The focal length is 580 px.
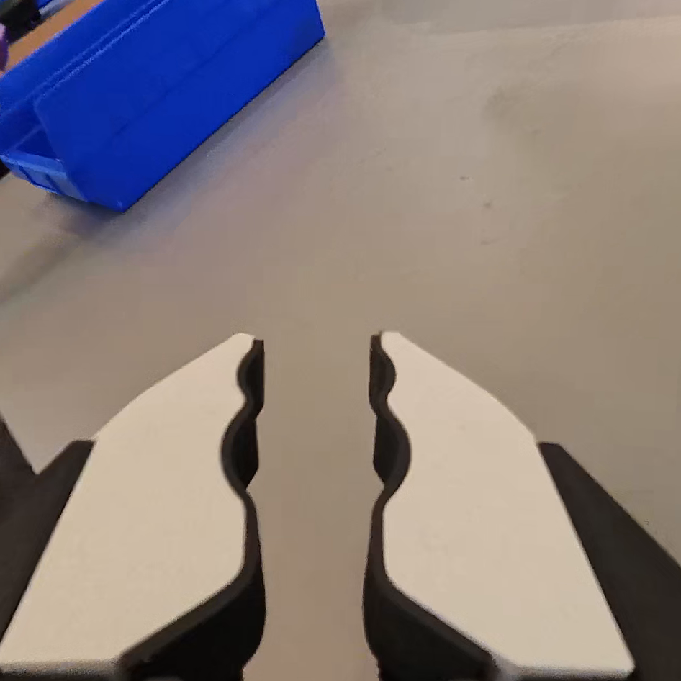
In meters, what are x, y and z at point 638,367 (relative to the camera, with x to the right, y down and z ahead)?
(0.102, 0.010, 0.203)

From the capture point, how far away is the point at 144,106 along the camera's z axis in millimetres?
466

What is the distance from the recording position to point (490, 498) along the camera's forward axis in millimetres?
83

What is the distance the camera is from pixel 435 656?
0.066 m

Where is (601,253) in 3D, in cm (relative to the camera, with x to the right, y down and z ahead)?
(10.6, -3.4, 24.6)

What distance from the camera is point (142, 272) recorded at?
406mm

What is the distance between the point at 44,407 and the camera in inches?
13.36

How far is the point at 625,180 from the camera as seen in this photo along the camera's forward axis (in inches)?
10.65

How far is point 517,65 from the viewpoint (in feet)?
1.263

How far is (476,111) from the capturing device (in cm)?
36.7

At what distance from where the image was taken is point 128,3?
62.5 centimetres
